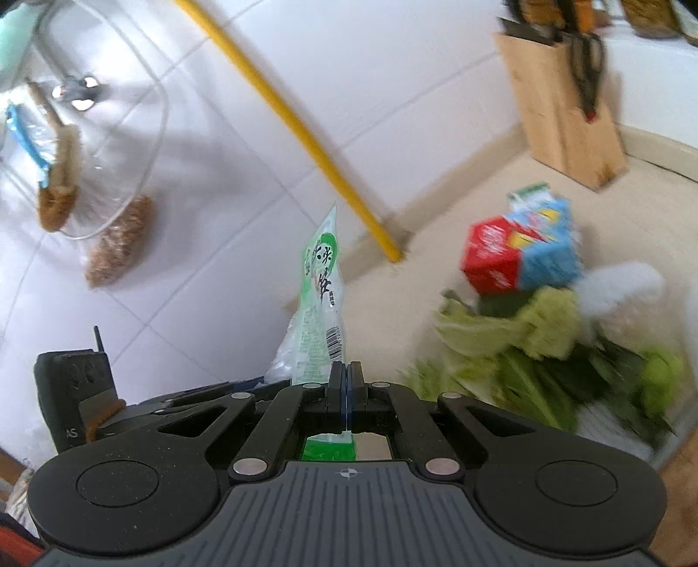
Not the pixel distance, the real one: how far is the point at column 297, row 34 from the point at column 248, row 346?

0.50 m

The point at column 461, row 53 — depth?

0.37 m

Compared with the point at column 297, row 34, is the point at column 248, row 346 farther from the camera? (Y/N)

Y

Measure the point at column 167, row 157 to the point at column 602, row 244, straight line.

0.54 m

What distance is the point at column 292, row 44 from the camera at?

0.32 m

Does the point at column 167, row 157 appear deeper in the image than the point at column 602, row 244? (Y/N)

Y

